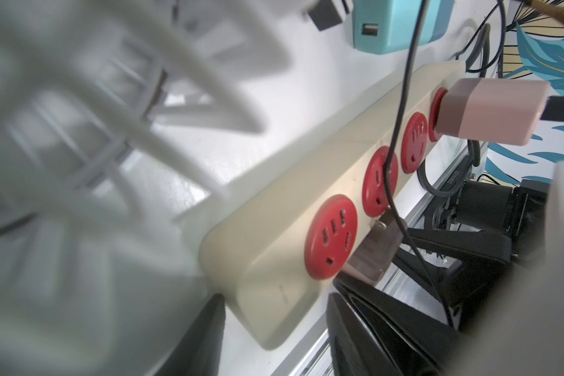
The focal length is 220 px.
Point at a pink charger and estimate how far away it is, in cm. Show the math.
Pixel: (489, 109)
Edges: (488, 141), (495, 78)
Size in pixels = √((495 - 488)² + (141 - 78)²) = 63 px
Real size ≈ 3.8 cm
Distance from the camera = focal length · real size / size in pixels = 220 · 3.8 / 63 = 13.3 cm
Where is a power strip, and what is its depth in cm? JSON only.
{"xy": [292, 236], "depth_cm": 8.8}
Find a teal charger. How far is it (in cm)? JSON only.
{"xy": [385, 12], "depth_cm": 10.9}
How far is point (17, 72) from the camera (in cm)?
5.3
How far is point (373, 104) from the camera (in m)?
0.16
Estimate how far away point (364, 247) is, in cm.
13.4
